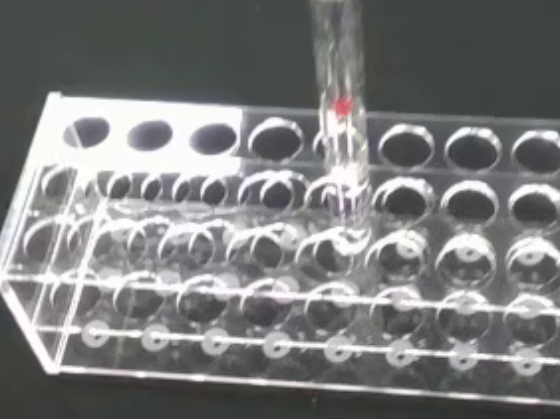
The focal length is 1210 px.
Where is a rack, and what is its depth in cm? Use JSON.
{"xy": [362, 269], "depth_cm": 42.8}
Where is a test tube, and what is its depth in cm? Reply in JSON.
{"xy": [340, 92], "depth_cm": 40.4}
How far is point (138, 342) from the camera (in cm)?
47.0
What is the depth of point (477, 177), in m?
0.431
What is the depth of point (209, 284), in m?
0.433
